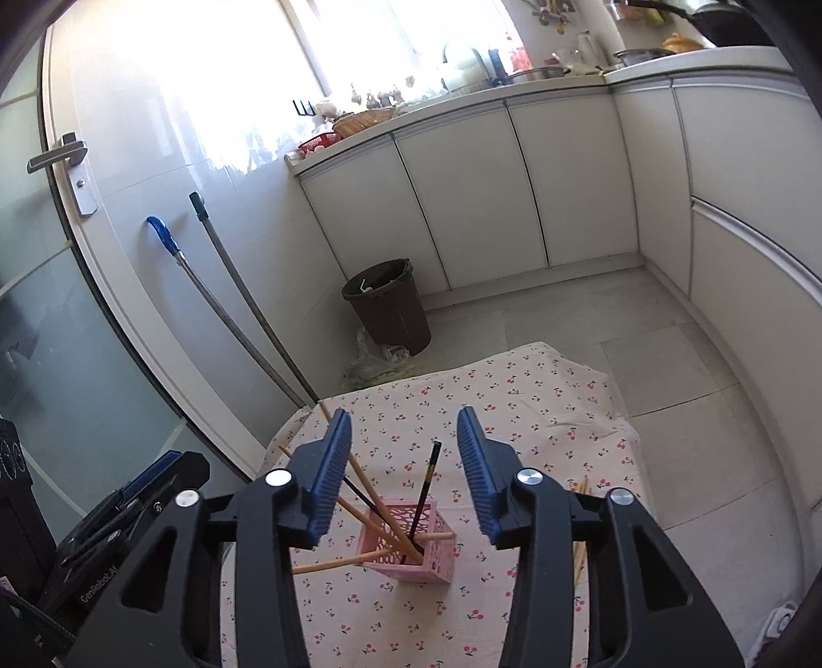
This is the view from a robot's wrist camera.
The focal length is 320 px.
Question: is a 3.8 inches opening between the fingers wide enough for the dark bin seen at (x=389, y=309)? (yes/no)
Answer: No.

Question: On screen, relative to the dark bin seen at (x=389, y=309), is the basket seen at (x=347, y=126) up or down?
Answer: up

